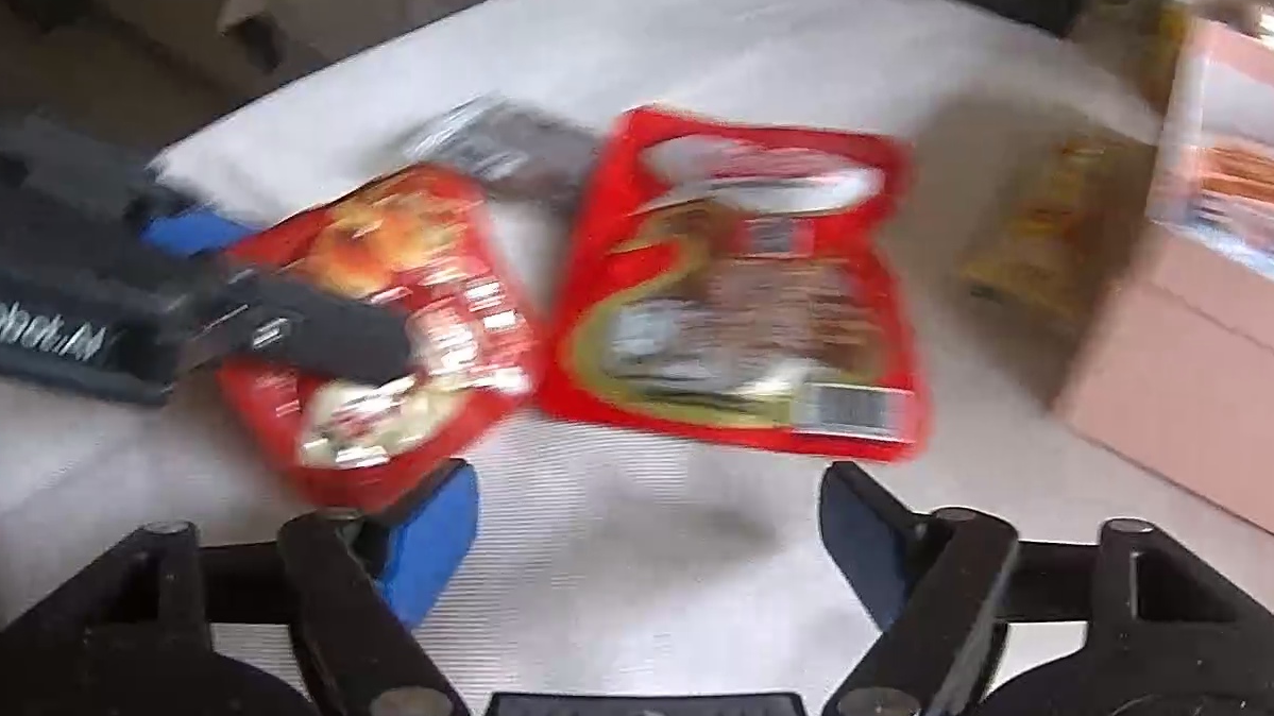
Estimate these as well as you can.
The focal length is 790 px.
Q: Quick one: the red snack packet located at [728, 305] narrower than 5 cm?
A: No.
Q: the move from the red snack packet located at [728, 305] to the box located at [1253, 396] in camera left/right, up/down, forward/back? A rough figure will do.
A: Right: 13 cm, down: 2 cm, back: 5 cm.
